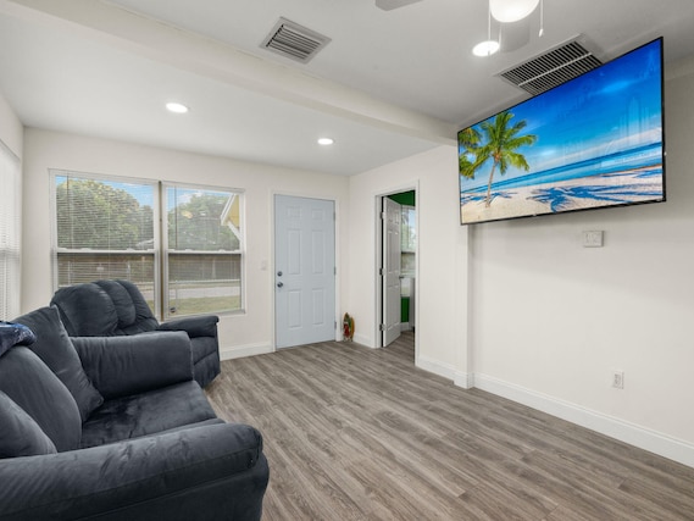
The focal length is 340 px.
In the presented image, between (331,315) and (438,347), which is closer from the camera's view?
(438,347)

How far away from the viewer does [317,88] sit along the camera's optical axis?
2353 millimetres

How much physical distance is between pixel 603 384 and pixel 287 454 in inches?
88.0

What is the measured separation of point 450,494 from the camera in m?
1.77

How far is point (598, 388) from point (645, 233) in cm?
113

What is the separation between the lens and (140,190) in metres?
3.69

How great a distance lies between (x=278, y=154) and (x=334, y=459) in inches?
123

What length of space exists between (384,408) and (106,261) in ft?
10.2

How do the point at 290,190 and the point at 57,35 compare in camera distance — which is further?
the point at 290,190

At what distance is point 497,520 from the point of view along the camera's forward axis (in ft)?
5.24

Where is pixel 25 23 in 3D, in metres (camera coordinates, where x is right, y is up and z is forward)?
(-1.67, 1.23, 1.79)

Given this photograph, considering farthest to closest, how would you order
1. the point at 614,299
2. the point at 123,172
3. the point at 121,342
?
the point at 123,172, the point at 614,299, the point at 121,342

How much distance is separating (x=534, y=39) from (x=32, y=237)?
4263mm

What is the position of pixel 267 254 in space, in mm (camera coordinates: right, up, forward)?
(-1019, 78, 4408)

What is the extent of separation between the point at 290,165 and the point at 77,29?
280 centimetres

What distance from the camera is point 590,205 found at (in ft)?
6.94

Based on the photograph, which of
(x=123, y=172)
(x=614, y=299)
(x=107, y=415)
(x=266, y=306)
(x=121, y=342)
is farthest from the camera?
(x=266, y=306)

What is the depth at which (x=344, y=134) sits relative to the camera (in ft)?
10.8

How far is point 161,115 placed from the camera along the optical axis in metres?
2.86

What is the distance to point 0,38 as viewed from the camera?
1.90 m

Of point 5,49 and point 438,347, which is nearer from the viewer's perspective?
point 5,49

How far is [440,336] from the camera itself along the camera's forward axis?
3678mm

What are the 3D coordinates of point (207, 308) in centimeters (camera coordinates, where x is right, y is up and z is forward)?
(-165, -57, 408)
